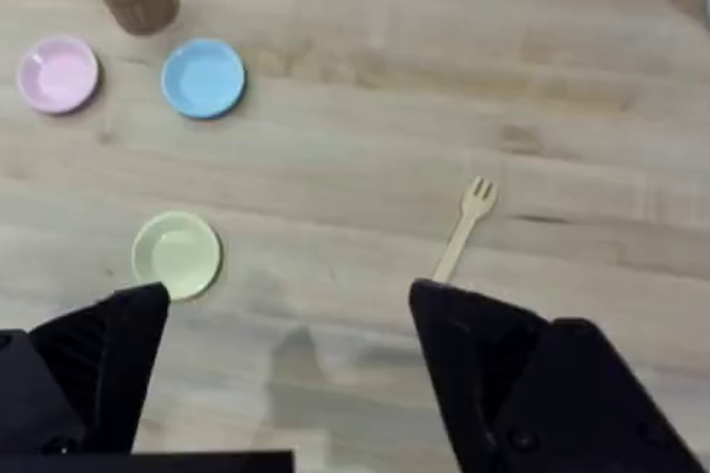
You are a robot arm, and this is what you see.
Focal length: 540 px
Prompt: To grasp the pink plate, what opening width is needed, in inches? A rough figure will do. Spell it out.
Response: Three inches

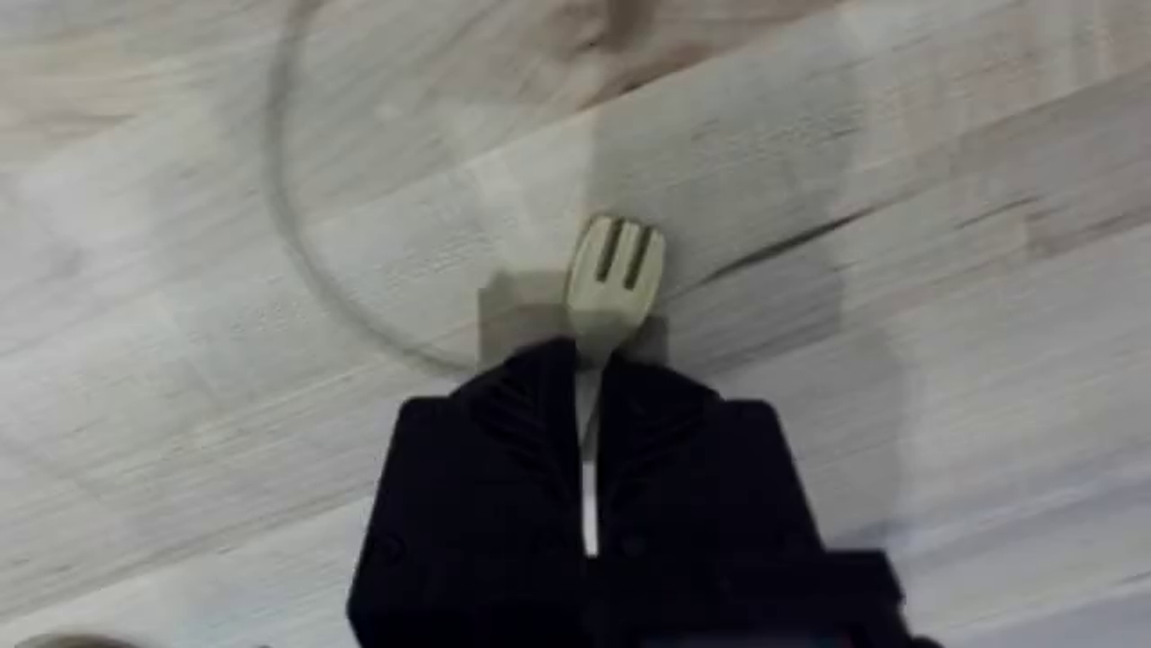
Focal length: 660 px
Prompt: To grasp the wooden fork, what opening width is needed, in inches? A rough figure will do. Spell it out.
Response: One inch

